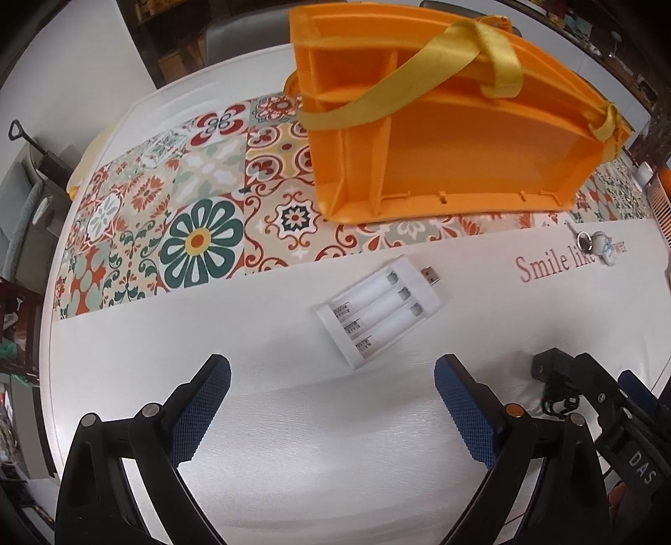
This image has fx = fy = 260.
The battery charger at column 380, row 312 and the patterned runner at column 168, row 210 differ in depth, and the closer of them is the battery charger.
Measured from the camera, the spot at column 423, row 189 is 185 mm away.
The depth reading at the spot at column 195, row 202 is 227 mm.
